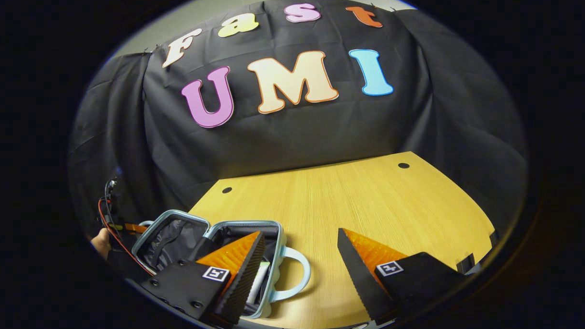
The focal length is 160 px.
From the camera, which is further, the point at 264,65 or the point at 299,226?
the point at 264,65

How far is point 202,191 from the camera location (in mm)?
800

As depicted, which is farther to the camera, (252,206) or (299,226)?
(252,206)

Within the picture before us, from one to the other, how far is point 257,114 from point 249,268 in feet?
2.121

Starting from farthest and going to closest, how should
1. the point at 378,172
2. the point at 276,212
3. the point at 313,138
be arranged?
the point at 313,138 → the point at 378,172 → the point at 276,212

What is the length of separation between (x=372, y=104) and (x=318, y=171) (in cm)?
45.1

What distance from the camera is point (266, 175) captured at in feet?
2.474

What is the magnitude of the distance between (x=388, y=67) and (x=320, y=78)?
15.69 inches

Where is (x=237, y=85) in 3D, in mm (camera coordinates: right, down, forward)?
(-249, -399, 566)

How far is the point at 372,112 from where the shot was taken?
618 millimetres

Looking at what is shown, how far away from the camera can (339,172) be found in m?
0.654

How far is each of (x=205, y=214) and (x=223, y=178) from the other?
0.991 feet

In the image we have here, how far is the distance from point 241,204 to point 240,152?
28.6 centimetres

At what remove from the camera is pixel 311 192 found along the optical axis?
0.557 meters

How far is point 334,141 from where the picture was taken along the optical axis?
2.246 ft

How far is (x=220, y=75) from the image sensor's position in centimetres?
53.0

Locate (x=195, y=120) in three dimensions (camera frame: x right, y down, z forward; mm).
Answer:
(-478, -247, 618)

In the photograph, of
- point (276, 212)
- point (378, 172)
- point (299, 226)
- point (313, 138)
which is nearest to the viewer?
point (299, 226)

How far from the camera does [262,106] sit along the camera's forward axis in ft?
2.007

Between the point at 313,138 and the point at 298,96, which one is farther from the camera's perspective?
the point at 313,138

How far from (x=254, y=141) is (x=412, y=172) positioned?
729 mm

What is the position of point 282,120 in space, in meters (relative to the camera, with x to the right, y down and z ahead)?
(-0.046, -0.219, 0.644)

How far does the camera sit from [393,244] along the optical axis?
27.1 centimetres
